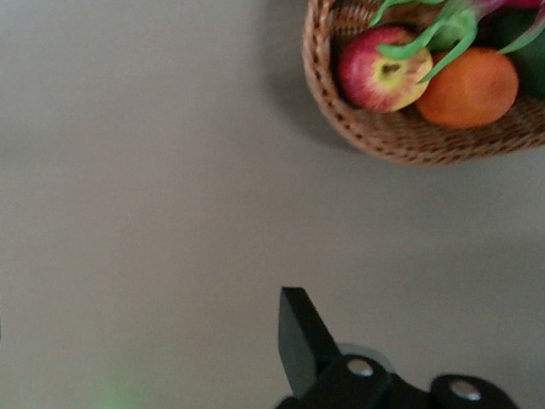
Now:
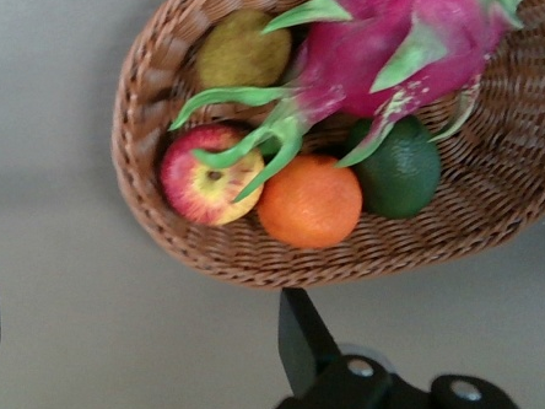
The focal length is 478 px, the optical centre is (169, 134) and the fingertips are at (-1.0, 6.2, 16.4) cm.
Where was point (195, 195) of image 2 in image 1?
[375, 85]
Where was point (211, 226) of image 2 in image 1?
[386, 112]
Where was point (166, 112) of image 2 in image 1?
[333, 20]
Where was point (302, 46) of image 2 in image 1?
out of view
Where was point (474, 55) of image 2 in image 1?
out of view
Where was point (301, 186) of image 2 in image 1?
[466, 72]
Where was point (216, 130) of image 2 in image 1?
[392, 29]
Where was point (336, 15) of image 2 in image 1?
out of view
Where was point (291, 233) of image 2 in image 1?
[455, 115]
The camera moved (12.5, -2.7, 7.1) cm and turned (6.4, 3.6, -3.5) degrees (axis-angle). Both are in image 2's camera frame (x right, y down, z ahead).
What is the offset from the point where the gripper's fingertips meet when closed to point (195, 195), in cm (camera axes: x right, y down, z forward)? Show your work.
In image 1: (375, 85)
Lens distortion: small
Without the rotation = (375, 85) rotated by (-6.4, -3.6, 3.5) degrees = (340, 150)
Parallax in x = 340 - 195 = 145 px
Pixels from centre = 340 - 169 = 171 px
Depth = (focal length * move right - pixels from centre * move ahead) / parallax = (478 * 12.5 - 171 * 7.1) / 145 = (5975 - 1214.1) / 145 = 4760.9 / 145 = 32.8 cm
Right of the camera = (x - centre x) * depth / focal length = (195 - 169) * 32.8 / 478 = 1.8 cm
Down from the camera = (y - centre y) * depth / focal length = (195 - 134) * 32.8 / 478 = 4.2 cm
From the fingertips = (right, down, depth) - fingertips = (1.8, 4.2, 32.8) - (-1.0, 6.2, 16.4) = (2.8, -2.0, 16.4) cm
Would closing now pinch that exact spot? no
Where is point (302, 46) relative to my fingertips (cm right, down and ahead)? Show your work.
In image 1: out of view, so can't triangulate
Depth ~ 33.4 cm
Right of the camera = (x - centre x) * depth / focal length = (302 - 169) * 33.4 / 478 = 9.3 cm
Down from the camera = (y - centre y) * depth / focal length = (46 - 134) * 33.4 / 478 = -6.1 cm
From the fingertips = (right, down, depth) - fingertips = (9.3, -6.1, 33.4) - (-1.0, 6.2, 16.4) = (10.3, -12.3, 17.0) cm
Would closing now pinch that exact spot? no
